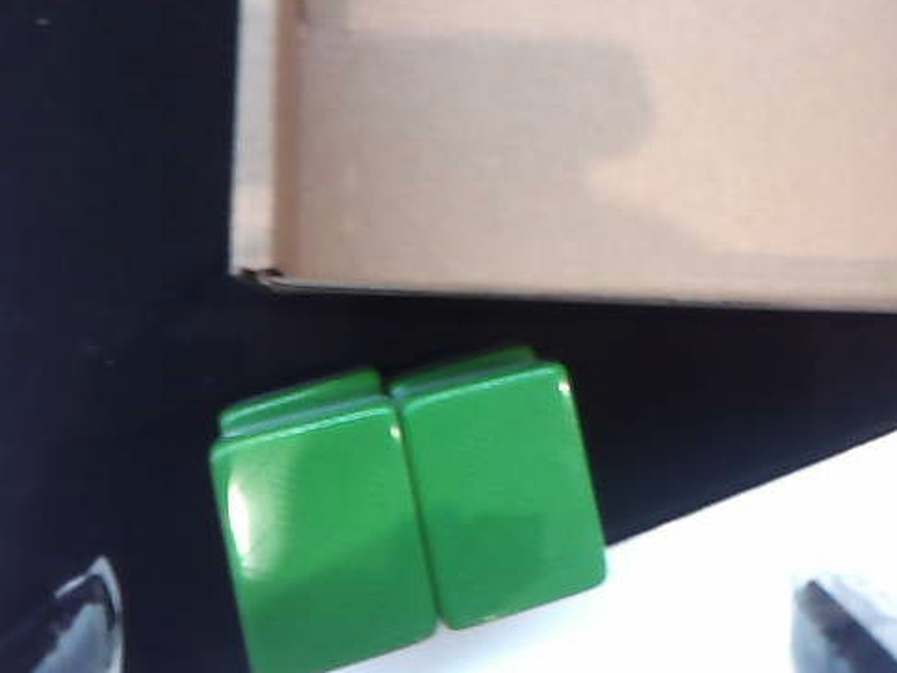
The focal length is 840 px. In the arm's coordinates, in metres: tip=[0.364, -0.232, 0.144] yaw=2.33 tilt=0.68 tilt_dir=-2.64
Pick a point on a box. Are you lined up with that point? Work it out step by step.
Box: at (775, 65)
Going straight down, the gripper lands at: (412, 530)
Offset right in the image ≈ 0.093 m
Offset up in the image ≈ 0.113 m
Image right, in the arm's axes = (cos(yaw), sin(yaw)) = (cos(2.33), sin(2.33)) = (-0.688, 0.725)
Image up, in the arm's axes = (-sin(yaw), cos(yaw)) = (-0.725, -0.688)
Move = offset right × image right + offset up × image up = 0.093 × (-0.688, 0.725) + 0.113 × (-0.725, -0.688) = (-0.146, -0.010) m
New position = tip + move = (0.364, -0.232) + (-0.146, -0.010) = (0.218, -0.242) m
Length of the move = √((-0.146)² + (-0.010)²) = 0.146 m
Lined up (within 0.02 m)? 0.146 ≥ 0.02, so no
